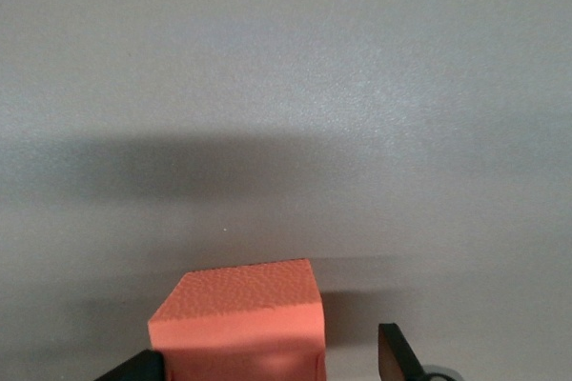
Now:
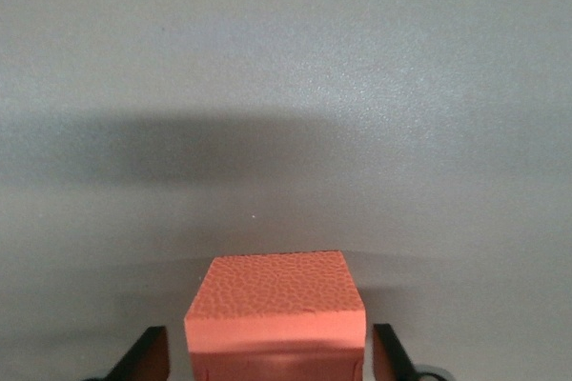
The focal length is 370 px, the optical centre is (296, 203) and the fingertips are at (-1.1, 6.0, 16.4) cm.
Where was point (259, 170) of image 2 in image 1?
[228, 185]
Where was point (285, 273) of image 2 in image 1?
[251, 279]
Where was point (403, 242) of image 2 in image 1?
[372, 247]
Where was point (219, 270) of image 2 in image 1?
[189, 282]
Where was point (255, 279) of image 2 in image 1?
[222, 286]
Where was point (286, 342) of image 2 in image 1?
[248, 339]
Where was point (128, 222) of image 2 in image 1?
[102, 240]
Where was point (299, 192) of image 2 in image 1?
[268, 205]
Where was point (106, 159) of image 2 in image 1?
[79, 180]
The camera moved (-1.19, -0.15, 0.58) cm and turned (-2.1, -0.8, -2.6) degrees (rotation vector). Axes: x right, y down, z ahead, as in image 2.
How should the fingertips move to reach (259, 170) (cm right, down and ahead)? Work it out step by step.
In image 1: (228, 185)
Lens distortion: small
Corrected for the turn = (228, 185) rotated by (2.1, 0.8, 2.6) degrees = (234, 168)
Shift in x = 234 - 259 = -25 px
Pixels from centre = 234 - 296 = -62 px
Depth = (focal length · move right - pixels from centre · move ahead) / shift = (370 · (-1.19) - (-62) · 0.58) / (-25) = (-440.3 - (-35.96)) / (-25) = -404.34 / (-25) = 16.2 cm
Right of the camera = (x - centre x) · depth / focal length = (259 - 296) · 16.2 / 370 = -1.6 cm
Down from the camera = (y - centre y) · depth / focal length = (170 - 203) · 16.2 / 370 = -1.4 cm
From the fingertips = (right, down, depth) - fingertips = (-1.6, -1.4, 16.2) - (-1.1, 6.0, 16.4) = (-0.5, -7.4, -0.2) cm
Between the fingers? no
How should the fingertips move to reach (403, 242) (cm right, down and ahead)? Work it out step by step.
In image 1: (372, 247)
Lens distortion: small
Corrected for the turn = (372, 247) rotated by (2.1, 0.8, 2.6) degrees = (375, 237)
Shift in x = 375 - 403 = -28 px
Pixels from centre = 375 - 296 = 79 px
Depth = (focal length · move right - pixels from centre · move ahead) / shift = (370 · (-1.19) - 79 · 0.58) / (-28) = (-440.3 - 45.82) / (-28) = -486.12 / (-28) = 17.4 cm
Right of the camera = (x - centre x) · depth / focal length = (403 - 296) · 17.4 / 370 = 5.0 cm
Down from the camera = (y - centre y) · depth / focal length = (242 - 203) · 17.4 / 370 = 1.8 cm
From the fingertips = (right, down, depth) - fingertips = (5.0, 1.8, 17.4) - (-1.1, 6.0, 16.4) = (6.1, -4.2, 1.0) cm
Between the fingers? no
